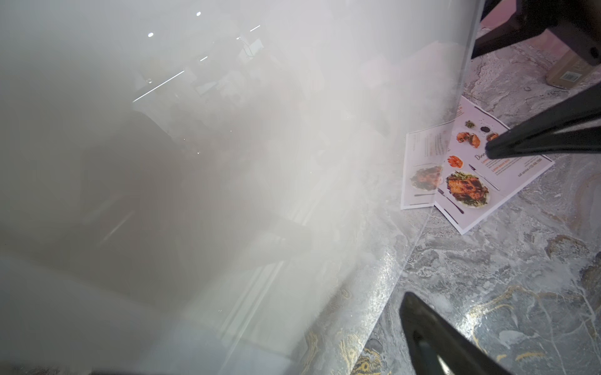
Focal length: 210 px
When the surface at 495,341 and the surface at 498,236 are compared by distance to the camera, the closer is the surface at 495,341.
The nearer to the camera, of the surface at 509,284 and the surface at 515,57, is the surface at 509,284.
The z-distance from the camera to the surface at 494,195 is 30.7 cm.
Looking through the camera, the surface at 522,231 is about 28.2 cm away.
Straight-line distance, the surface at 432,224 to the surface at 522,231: 11.5 cm.
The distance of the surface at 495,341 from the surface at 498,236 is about 12.1 cm.
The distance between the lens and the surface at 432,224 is 29.3 cm.
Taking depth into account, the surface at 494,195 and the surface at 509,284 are 11.7 cm apart.
